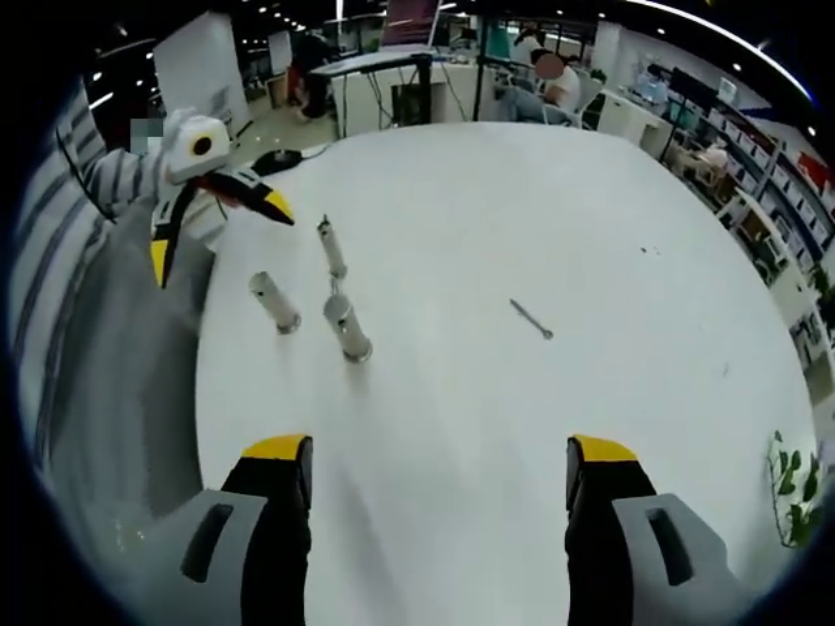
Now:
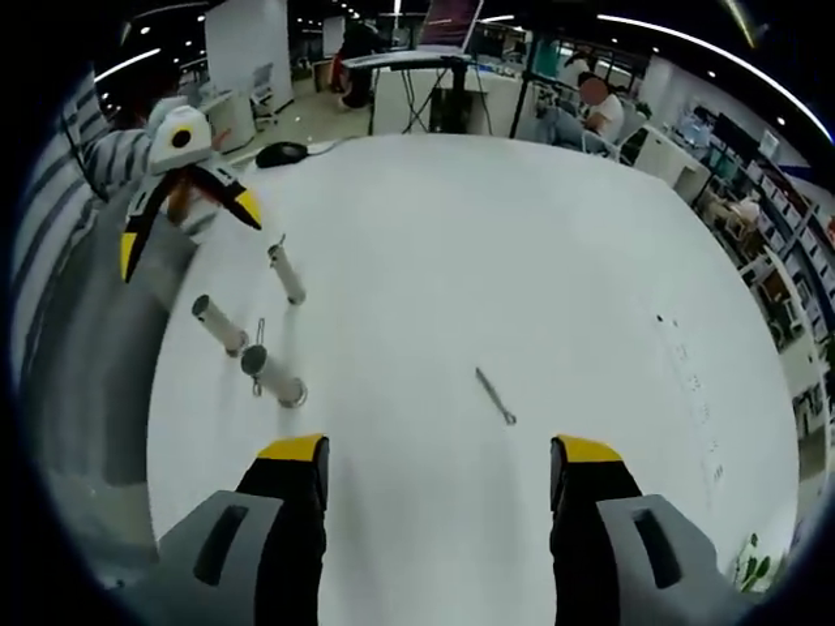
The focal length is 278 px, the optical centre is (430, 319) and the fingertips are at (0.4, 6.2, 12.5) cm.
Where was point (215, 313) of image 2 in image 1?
[272, 288]
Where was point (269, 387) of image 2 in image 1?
[343, 339]
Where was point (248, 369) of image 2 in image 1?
[332, 315]
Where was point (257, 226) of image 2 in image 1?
[289, 221]
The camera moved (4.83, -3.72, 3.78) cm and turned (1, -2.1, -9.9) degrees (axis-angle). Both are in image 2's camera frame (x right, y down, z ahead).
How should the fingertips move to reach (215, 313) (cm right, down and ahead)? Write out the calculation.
Same point in image 1: (272, 288)
Lens distortion: too large to triangulate
Depth by eye ≈ 16.2 cm
Right of the camera ≈ -16.1 cm
Down from the camera ≈ -0.4 cm
Offset = (right, down, depth) - fingertips = (-16.1, -0.4, 16.2) - (0.4, 6.2, 12.5) = (-16.5, -6.6, 3.7) cm
Is that point where the fingertips would close? no
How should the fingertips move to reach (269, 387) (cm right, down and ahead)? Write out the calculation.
Same point in image 1: (343, 339)
Lens distortion: too large to triangulate
Depth by eye ≈ 14.7 cm
Right of the camera ≈ -10.0 cm
Down from the camera ≈ 4.3 cm
Offset = (right, down, depth) - fingertips = (-10.0, 4.3, 14.7) - (0.4, 6.2, 12.5) = (-10.4, -1.9, 2.2) cm
Is that point where the fingertips would close? no
